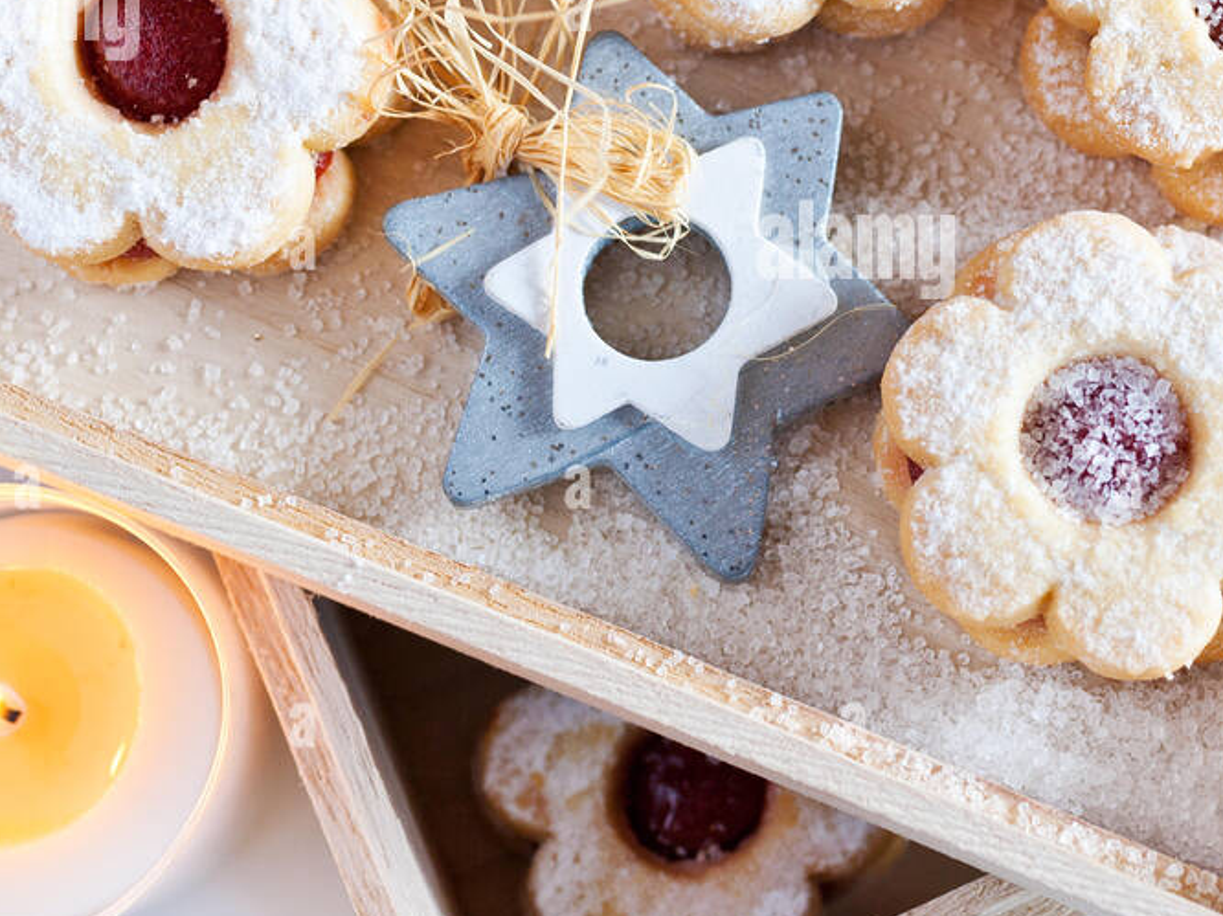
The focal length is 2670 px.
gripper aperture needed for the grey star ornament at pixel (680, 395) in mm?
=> 57 millimetres
